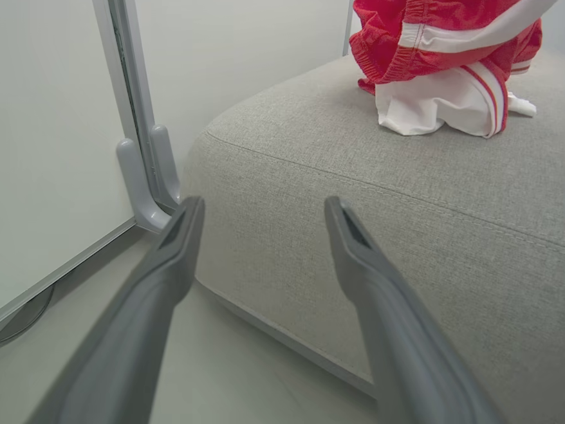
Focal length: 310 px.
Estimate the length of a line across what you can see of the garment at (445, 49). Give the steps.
True size ~ 17.5 cm
Edge pixels: (351, 49), (538, 49)
Apparent size = 538 - 351 = 187 px
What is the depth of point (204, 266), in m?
0.428
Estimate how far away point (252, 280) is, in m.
0.376
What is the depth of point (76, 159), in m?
0.502
